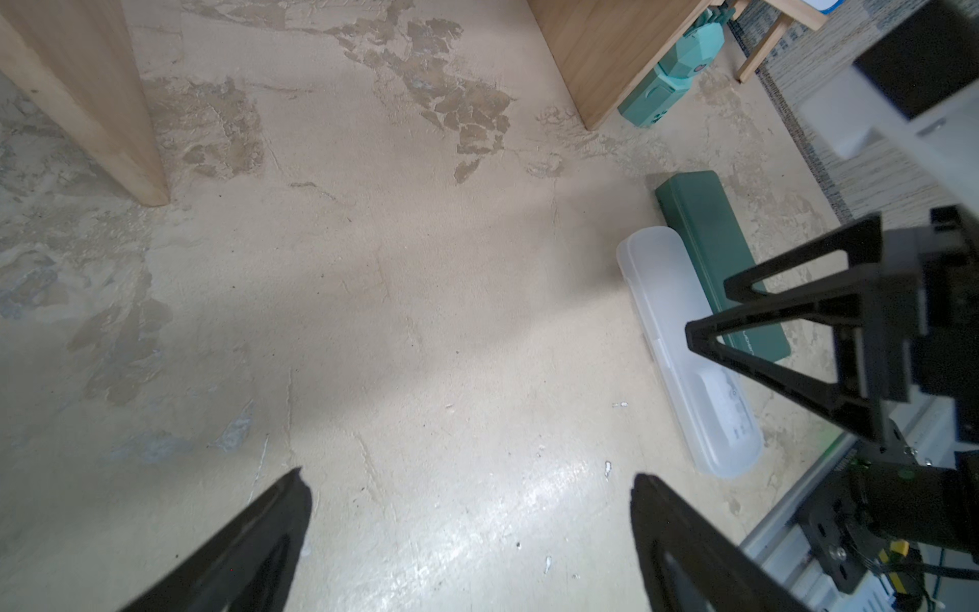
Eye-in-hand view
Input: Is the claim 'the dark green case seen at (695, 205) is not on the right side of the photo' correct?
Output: no
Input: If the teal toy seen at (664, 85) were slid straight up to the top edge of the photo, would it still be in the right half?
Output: yes
